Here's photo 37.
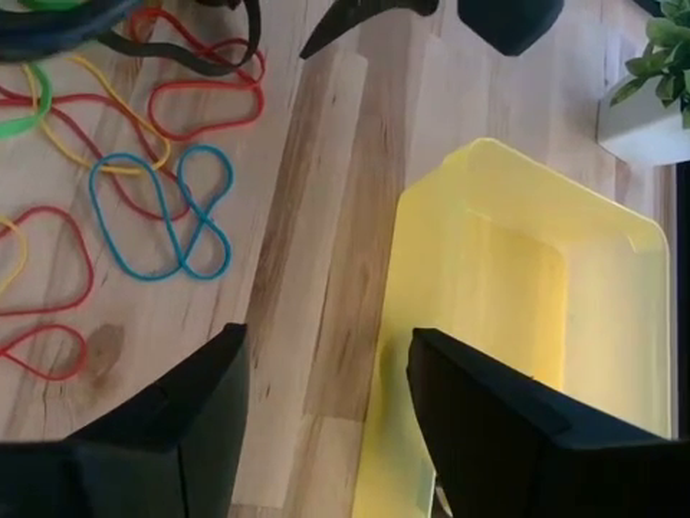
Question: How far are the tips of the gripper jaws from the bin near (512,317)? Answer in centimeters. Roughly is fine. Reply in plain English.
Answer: About 27 cm straight-line.

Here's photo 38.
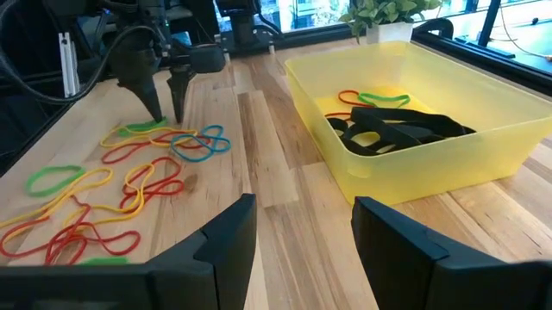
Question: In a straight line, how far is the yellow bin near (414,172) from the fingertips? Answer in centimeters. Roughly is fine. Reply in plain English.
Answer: Something like 15 cm.

